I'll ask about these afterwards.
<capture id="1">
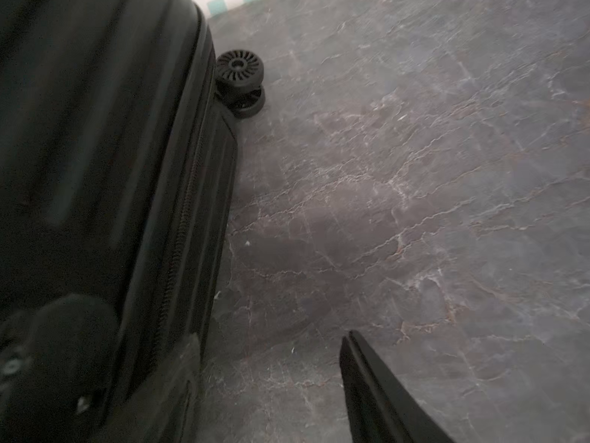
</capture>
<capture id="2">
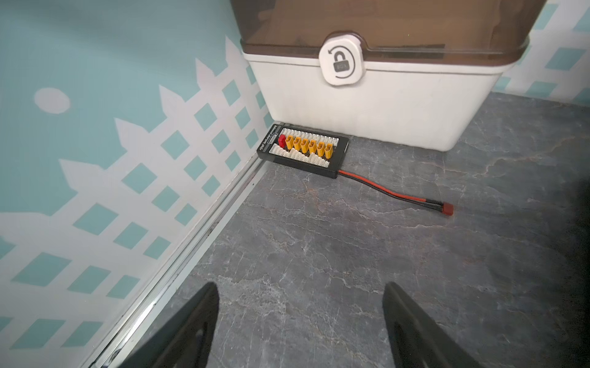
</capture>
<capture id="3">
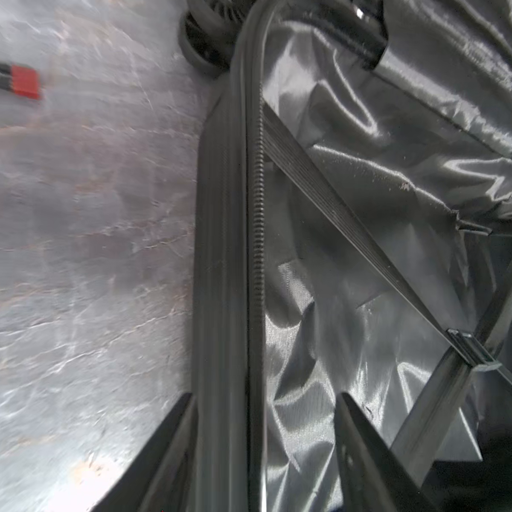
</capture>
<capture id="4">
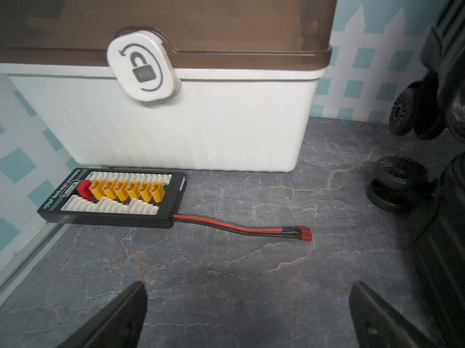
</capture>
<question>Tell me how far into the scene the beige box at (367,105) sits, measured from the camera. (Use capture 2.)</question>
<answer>0.283m</answer>
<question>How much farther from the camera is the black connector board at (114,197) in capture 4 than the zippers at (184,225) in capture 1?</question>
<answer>0.068m</answer>
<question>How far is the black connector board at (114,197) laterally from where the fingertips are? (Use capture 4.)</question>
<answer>0.147m to the left</answer>
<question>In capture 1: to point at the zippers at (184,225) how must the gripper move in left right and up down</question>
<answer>0.057m to the left, 0.007m up</answer>
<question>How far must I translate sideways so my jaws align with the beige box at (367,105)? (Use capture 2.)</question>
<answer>0.096m to the right</answer>
